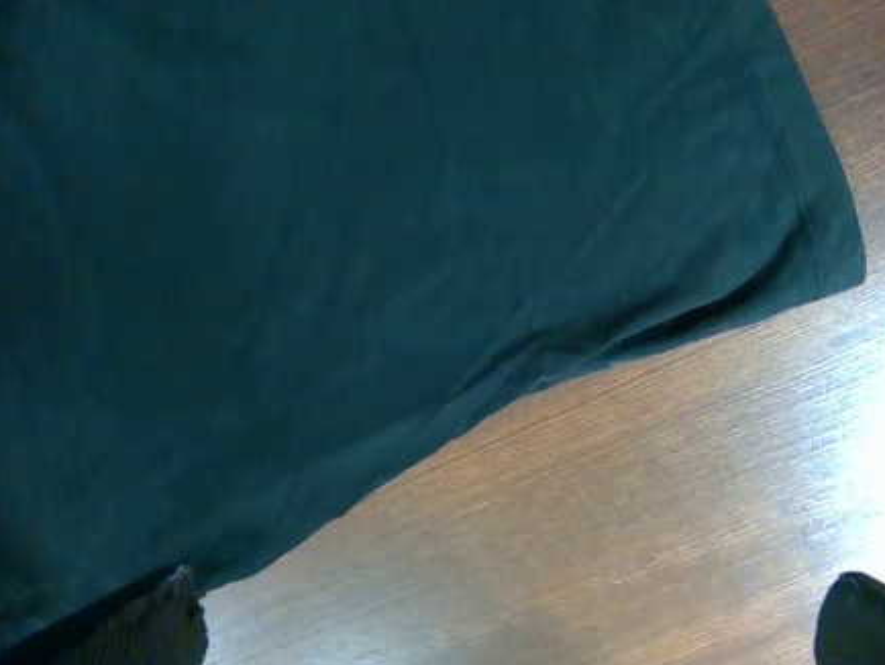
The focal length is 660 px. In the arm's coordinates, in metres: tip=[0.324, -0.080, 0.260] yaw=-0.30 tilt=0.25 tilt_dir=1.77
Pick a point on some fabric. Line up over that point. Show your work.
Fabric: at (268, 227)
Spot straight below the gripper: (572, 322)
Offset right in the picture ≈ -0.169 m
Offset up in the picture ≈ 0.049 m
Picture right, in the arm's axes = (cos(yaw), sin(yaw)) = (cos(-0.30), sin(-0.30)) = (0.955, -0.296)
Picture up, in the arm's axes = (-sin(yaw), cos(yaw)) = (0.296, 0.955)
Move = offset right × picture right + offset up × picture up = -0.169 × (0.955, -0.296) + 0.049 × (0.296, 0.955) = (-0.147, 0.097) m
Target = tip + move = (0.324, -0.080) + (-0.147, 0.097) = (0.177, 0.017) m
Length of the move = √((-0.147)² + 0.097²) = 0.176 m
Lined up already (within 0.02 m)? 0.176 ≥ 0.02, so no
